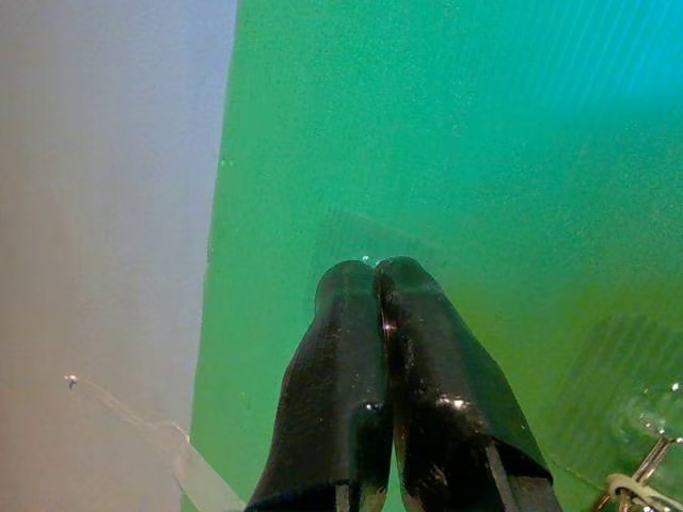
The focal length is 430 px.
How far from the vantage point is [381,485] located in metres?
0.063

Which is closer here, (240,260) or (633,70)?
(633,70)

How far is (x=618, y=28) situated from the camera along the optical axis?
0.095 m

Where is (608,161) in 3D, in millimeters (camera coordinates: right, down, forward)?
(62, -21, 99)

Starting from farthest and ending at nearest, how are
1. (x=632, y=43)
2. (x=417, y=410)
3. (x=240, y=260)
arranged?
(x=240, y=260) > (x=632, y=43) > (x=417, y=410)

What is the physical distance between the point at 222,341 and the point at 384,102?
0.140 metres

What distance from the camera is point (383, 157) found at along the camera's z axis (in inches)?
5.32

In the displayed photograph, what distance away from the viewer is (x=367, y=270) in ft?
0.330

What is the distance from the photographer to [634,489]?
10.3cm

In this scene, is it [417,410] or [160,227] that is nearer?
[417,410]

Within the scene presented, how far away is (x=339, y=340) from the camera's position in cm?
6.6

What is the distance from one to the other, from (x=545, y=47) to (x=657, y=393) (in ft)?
0.282

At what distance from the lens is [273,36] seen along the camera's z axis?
16.0cm

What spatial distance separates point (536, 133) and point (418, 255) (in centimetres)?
4.6

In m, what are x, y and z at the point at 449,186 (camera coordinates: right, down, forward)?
(0.031, -0.018, 0.122)

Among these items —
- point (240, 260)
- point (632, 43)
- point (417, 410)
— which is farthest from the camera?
point (240, 260)

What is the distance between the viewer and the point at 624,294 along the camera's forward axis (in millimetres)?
102

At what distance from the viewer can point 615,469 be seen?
10.7 centimetres

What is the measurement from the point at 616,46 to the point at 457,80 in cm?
3.7

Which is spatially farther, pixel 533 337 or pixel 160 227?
pixel 160 227

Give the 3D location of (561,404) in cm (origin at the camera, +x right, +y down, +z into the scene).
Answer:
(5.8, 4.0, 11.2)

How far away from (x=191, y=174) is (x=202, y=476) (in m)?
0.170

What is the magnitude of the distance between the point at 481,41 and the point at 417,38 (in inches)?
0.76
